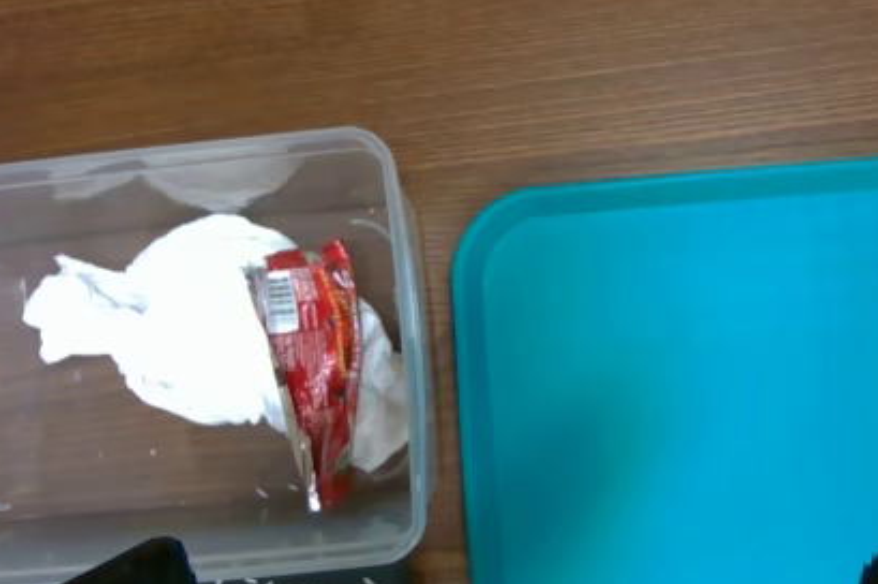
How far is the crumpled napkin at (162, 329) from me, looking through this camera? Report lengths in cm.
Somewhere near 36.7 centimeters.
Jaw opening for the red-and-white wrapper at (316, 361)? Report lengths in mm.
The red-and-white wrapper at (316, 361): about 44 millimeters.
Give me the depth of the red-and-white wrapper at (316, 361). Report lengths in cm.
The camera is 35.7 centimeters from the red-and-white wrapper at (316, 361).
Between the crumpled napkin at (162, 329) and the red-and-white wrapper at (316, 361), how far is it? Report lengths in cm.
About 8.7 centimeters.
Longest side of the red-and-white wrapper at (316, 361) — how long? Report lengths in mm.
I'd say 124 millimeters.
